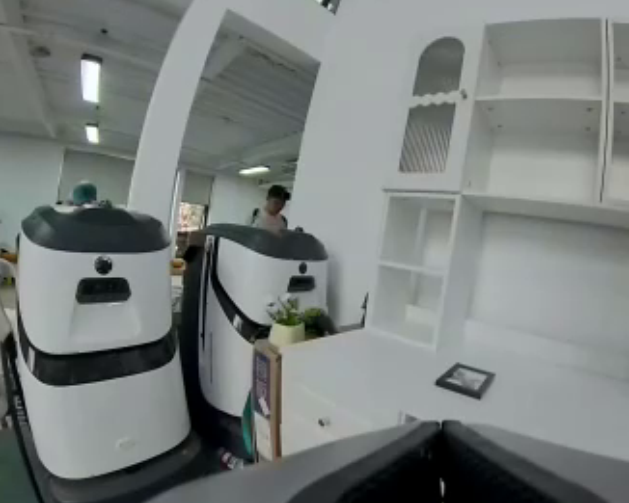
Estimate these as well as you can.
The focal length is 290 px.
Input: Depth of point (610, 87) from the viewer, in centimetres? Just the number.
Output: 46.5
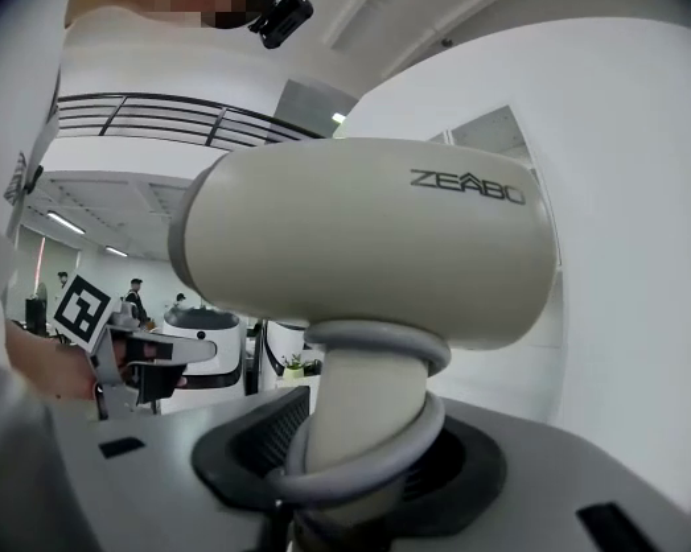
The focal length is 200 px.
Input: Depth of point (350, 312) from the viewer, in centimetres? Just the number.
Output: 6.8
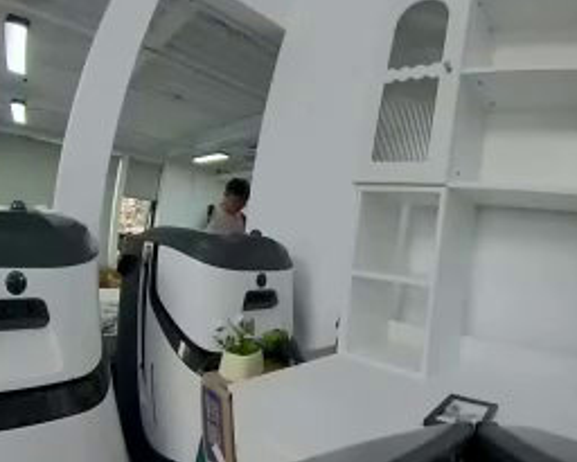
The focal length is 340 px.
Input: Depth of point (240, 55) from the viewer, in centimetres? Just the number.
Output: 292.3
